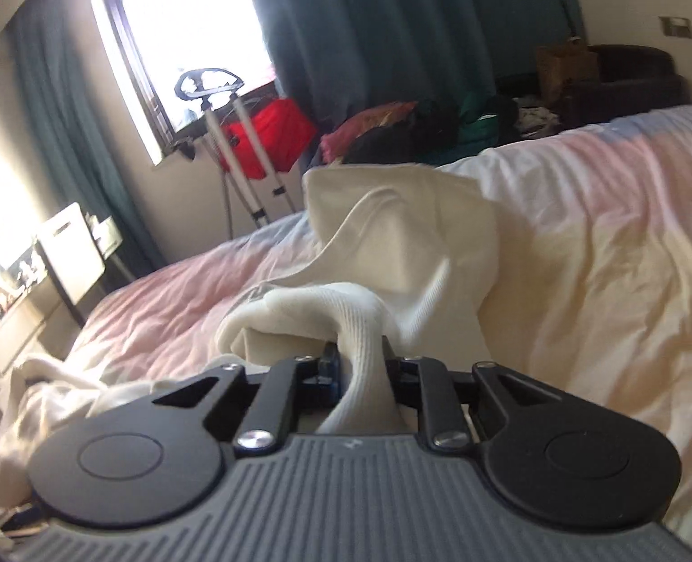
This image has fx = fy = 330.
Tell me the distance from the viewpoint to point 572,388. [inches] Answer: 7
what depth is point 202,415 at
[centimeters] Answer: 6
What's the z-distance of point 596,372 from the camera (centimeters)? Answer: 18
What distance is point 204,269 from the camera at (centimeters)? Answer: 53
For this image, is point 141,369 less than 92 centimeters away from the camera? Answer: yes
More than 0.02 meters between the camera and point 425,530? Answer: yes
